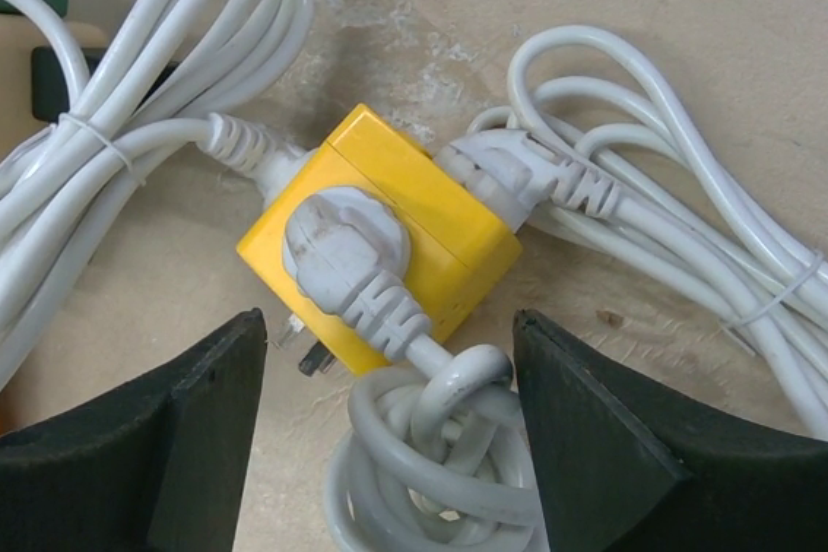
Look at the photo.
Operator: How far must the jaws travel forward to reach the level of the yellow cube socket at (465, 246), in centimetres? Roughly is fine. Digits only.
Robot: 3
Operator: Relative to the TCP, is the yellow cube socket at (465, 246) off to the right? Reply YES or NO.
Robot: YES
